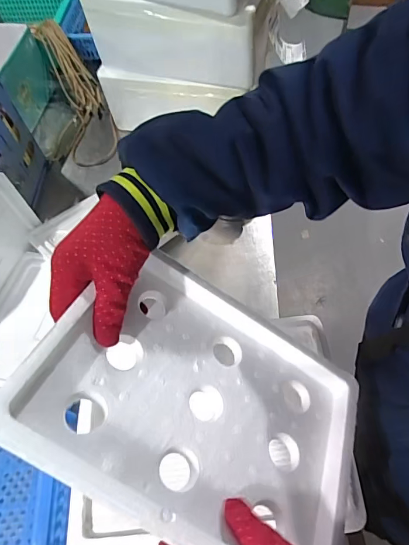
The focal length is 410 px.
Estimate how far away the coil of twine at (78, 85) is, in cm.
91.1
